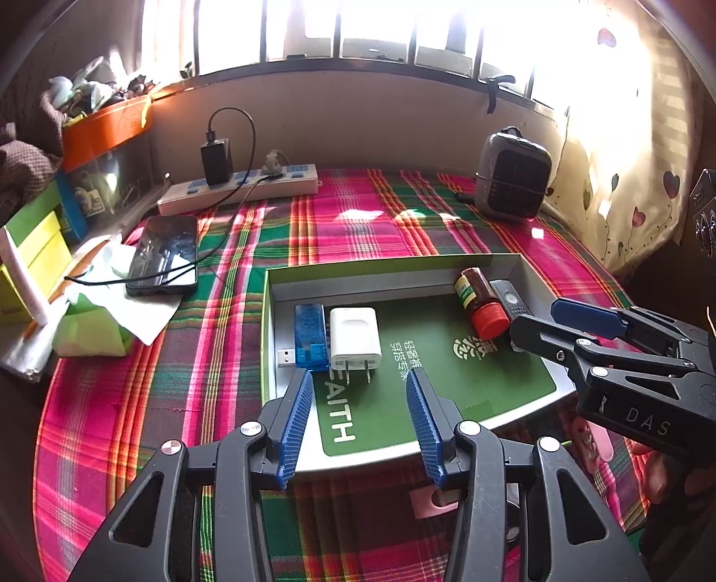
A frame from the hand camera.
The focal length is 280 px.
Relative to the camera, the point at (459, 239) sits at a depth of 31.7 cm.
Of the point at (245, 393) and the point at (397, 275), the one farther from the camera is the point at (397, 275).
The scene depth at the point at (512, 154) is 29.8 cm.
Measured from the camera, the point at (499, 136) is 29.8 cm away.
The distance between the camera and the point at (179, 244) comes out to 25.6 cm.
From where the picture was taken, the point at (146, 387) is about 15.7 cm away.
